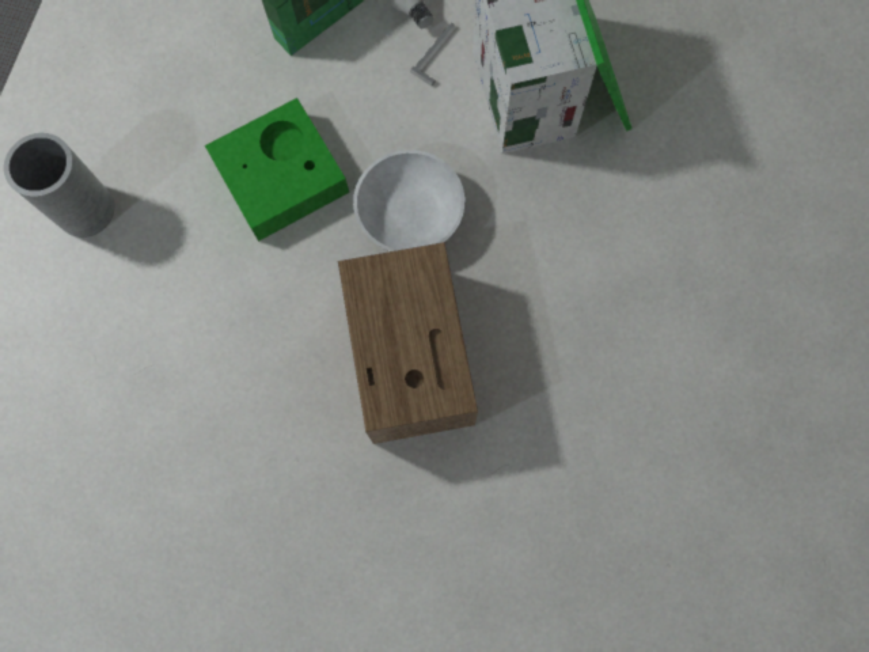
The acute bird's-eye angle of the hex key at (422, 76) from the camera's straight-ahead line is 39 deg.
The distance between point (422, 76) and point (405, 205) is 12.6 cm.
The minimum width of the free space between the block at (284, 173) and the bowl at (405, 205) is 1.1 cm.
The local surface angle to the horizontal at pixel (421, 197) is 1 deg.
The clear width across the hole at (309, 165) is 1.0 cm.
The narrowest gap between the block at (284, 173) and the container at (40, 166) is 9.4 cm.
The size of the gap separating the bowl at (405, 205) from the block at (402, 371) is 1.0 cm.
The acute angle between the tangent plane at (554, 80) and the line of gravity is 1 deg.
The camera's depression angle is 75 deg.
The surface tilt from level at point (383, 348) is 0 deg.
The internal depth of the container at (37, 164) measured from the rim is 8.9 cm.
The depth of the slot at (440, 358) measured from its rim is 0.5 cm.
